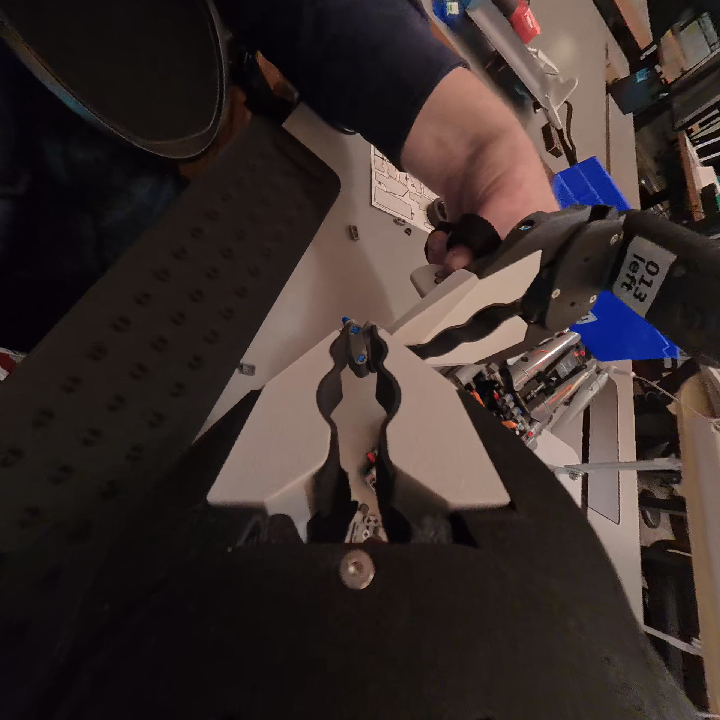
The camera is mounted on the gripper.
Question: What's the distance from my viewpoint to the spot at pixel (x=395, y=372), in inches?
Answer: The spot at pixel (x=395, y=372) sits about 4.0 inches away.

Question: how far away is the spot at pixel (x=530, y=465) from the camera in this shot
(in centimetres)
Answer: Depth: 7.2 centimetres.

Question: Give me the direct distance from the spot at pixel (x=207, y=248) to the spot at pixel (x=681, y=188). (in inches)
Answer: I'd say 136.0 inches.

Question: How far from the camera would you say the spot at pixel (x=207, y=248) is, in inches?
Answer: Estimated at 9.0 inches.

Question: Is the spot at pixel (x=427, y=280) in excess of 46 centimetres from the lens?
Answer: No.

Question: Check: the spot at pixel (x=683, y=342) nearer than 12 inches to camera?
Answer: Yes.

